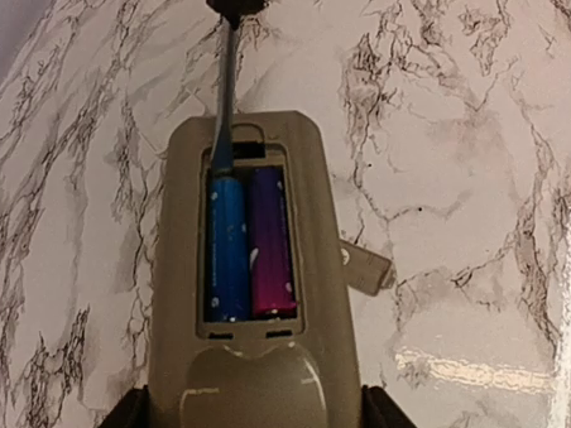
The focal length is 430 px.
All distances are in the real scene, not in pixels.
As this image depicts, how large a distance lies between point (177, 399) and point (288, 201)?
5.7 cm

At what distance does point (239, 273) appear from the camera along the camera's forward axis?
101 mm

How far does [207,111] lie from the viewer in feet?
1.095

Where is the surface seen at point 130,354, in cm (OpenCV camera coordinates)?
(-10.6, 9.9, 27.4)

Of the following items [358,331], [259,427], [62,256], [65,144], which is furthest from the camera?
[65,144]

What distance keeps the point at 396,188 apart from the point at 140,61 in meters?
0.282

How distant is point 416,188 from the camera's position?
260mm

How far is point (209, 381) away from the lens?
84 mm

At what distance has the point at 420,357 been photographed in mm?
222

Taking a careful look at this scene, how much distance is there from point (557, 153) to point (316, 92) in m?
0.178

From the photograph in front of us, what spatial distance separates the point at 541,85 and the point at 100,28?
463 millimetres

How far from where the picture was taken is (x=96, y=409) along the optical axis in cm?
26.5

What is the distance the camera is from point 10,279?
0.336 metres

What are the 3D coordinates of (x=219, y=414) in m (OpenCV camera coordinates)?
(-0.013, 0.041, 0.080)

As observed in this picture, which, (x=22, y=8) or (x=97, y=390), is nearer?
(x=97, y=390)

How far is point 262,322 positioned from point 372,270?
0.166 m

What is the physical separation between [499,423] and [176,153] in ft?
0.697

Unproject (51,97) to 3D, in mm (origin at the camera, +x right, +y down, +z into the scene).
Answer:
(-264, -130, 420)

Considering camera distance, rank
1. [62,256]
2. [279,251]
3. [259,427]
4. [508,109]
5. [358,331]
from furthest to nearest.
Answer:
[62,256] → [508,109] → [358,331] → [279,251] → [259,427]

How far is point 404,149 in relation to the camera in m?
0.272

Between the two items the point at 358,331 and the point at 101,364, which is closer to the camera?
the point at 358,331

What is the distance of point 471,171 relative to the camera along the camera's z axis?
0.252m

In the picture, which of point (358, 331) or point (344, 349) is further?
point (358, 331)
